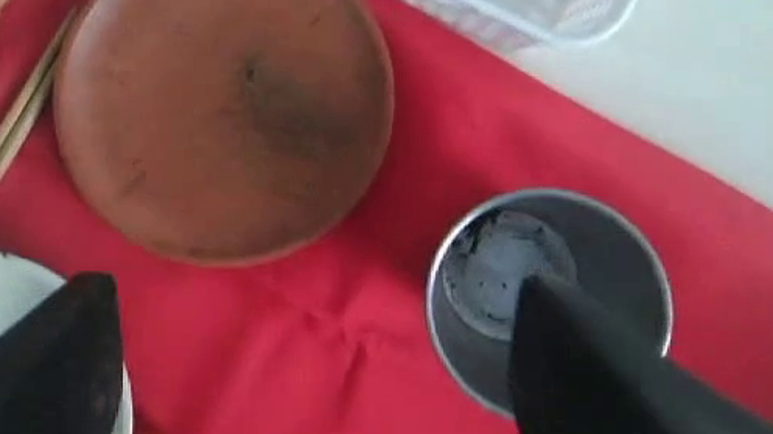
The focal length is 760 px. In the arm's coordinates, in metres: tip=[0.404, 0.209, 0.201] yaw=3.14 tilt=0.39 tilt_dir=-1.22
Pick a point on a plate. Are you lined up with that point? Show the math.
Plate: pixel (224, 92)
Going straight down, the gripper lands at: (376, 198)
Gap right in the image ≈ -0.069 m
Gap up in the image ≈ 0.045 m
Image right, in the arm's axes = (cos(yaw), sin(yaw)) = (cos(3.14), sin(3.14)) = (-1.000, 0.002)
Image up, in the arm's axes = (-sin(yaw), cos(yaw)) = (-0.002, -1.000)
Move = gap right × image right + gap up × image up = -0.069 × (-1.000, 0.002) + 0.045 × (-0.002, -1.000) = (0.069, -0.045) m
Target = tip + move = (0.404, 0.209) + (0.069, -0.045) = (0.473, 0.164) m
Distance to move = √(0.069² + (-0.045)²) = 0.082 m
Lined up (within 0.02 m)? 0.082 ≥ 0.02, so no
